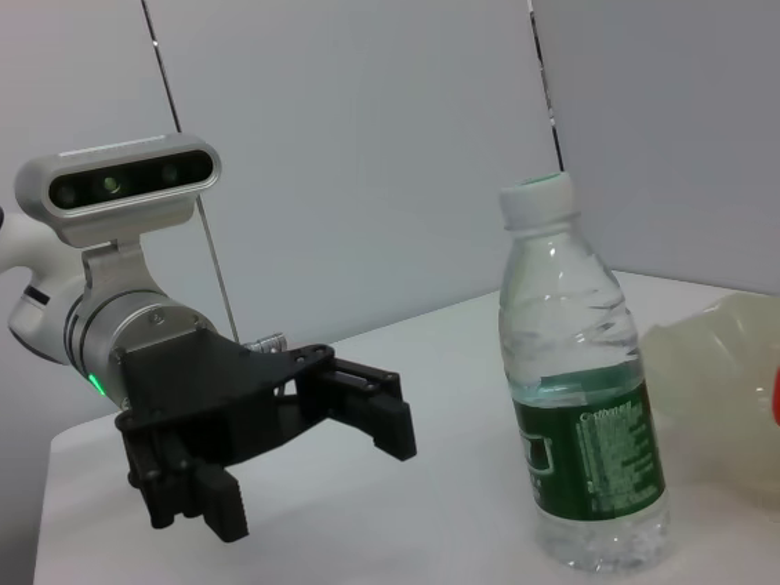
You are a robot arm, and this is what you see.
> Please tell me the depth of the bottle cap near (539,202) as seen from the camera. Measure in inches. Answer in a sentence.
The estimated depth of the bottle cap near (539,202) from the camera is 14.2 in.
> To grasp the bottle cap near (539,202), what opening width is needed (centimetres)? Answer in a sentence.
The breadth of the bottle cap near (539,202) is about 2.0 cm.
